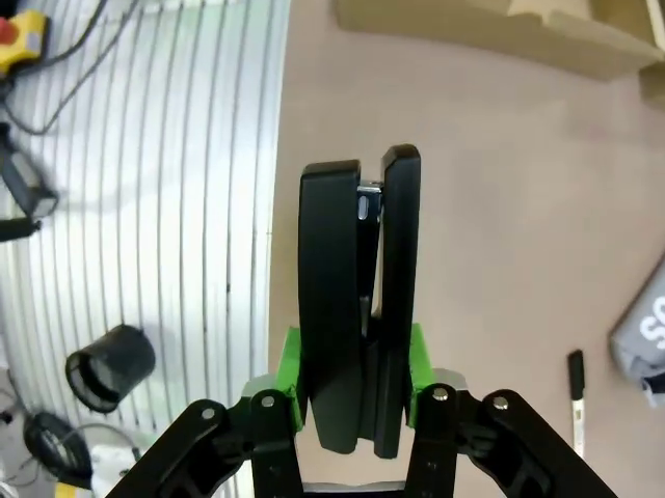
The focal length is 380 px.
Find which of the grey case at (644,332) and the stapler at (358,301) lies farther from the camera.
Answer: Probably the grey case.
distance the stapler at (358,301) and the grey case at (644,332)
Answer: My estimate is 12.3 inches.
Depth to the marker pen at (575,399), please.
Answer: 11.4 inches, roughly.
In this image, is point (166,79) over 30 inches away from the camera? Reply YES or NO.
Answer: NO
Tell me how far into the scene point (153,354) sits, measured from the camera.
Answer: Close to 17.7 inches.
